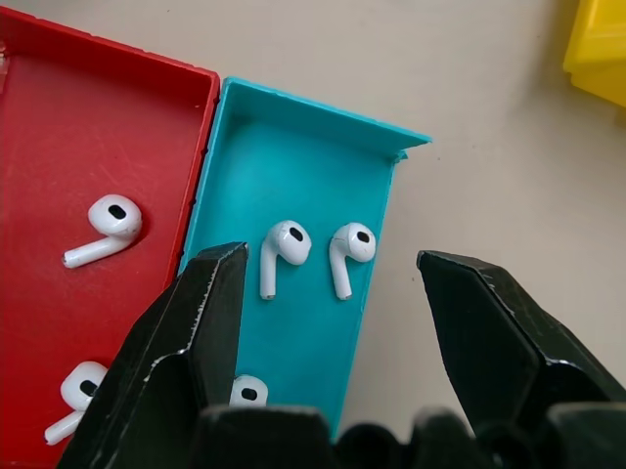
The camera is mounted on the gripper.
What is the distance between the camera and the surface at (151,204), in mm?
137mm.

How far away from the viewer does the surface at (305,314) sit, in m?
0.144m.

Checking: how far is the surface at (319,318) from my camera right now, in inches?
5.7in.

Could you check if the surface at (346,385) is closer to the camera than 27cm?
Yes.

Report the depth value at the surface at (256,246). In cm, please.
14.1cm.

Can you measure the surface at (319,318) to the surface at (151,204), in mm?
74mm.

